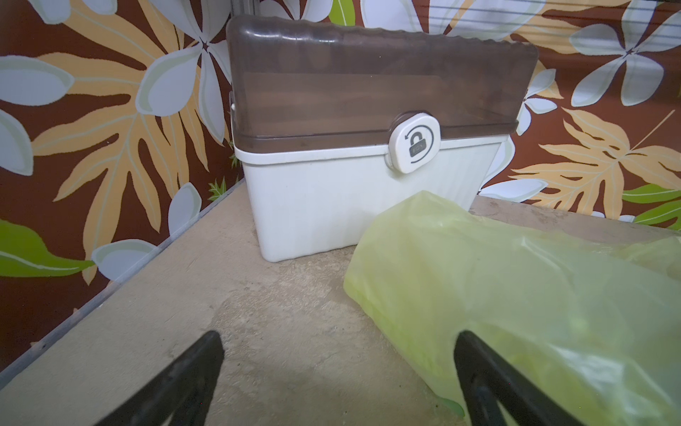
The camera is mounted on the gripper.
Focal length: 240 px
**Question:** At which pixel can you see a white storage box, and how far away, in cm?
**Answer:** (369,148), 22.4 centimeters

